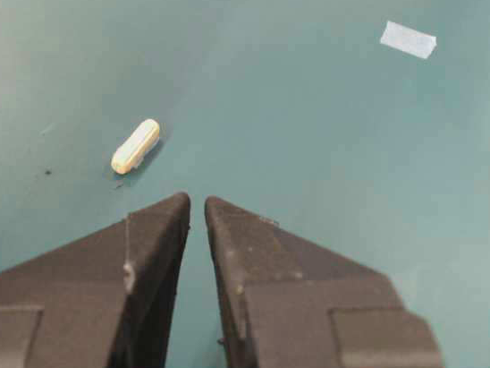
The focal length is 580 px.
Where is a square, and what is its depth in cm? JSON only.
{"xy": [409, 38], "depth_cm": 29.6}
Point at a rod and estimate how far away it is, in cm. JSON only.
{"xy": [137, 147], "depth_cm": 22.4}
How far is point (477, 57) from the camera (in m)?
0.30
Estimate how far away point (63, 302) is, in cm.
8.4
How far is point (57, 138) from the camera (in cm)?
22.5
